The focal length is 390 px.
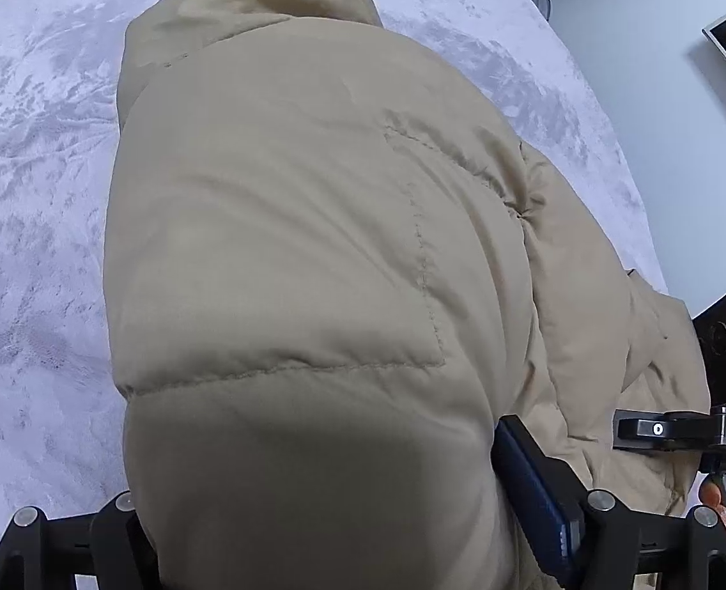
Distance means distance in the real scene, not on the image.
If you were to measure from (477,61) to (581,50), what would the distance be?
1321 millimetres

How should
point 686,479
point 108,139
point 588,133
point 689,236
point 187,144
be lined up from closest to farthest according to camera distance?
1. point 187,144
2. point 686,479
3. point 108,139
4. point 588,133
5. point 689,236

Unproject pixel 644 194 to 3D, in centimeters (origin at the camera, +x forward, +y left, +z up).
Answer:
(107.0, -95.4, 35.9)

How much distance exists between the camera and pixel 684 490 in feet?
0.524

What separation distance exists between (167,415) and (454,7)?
642mm

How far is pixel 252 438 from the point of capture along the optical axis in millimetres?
70

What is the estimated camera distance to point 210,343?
0.244 feet

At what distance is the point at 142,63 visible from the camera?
0.115m

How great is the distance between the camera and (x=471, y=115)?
5.68 inches

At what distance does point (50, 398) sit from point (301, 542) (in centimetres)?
17.3

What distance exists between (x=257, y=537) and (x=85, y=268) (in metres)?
0.192

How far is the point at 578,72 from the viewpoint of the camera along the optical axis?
1.773ft

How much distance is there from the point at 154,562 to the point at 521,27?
2.530 feet

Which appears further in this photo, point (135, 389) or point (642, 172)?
point (642, 172)

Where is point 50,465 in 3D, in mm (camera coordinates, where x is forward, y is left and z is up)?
(140, 160, -84)

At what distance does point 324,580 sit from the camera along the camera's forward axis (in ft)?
0.207

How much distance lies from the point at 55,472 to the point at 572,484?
22.0 centimetres

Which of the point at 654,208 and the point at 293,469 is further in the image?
the point at 654,208

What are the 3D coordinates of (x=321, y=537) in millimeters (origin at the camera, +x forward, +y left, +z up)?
(66, 8, -47)

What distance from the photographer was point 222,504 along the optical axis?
0.209 ft

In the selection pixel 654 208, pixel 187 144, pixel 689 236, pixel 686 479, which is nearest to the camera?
pixel 187 144

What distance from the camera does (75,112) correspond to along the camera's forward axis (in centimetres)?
20.2
